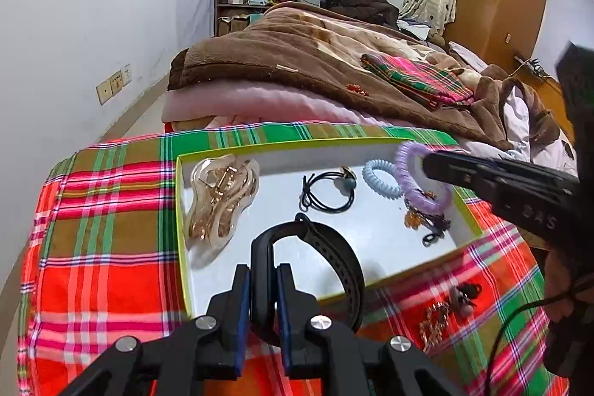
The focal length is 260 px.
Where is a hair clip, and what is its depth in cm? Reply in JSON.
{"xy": [219, 199], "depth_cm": 18.9}
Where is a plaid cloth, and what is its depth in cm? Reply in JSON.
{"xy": [104, 218], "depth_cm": 21.1}
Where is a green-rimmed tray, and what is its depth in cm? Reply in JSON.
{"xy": [392, 246], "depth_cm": 21.6}
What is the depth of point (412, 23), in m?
1.664
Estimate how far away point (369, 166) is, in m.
0.272
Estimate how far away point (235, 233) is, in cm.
21.6
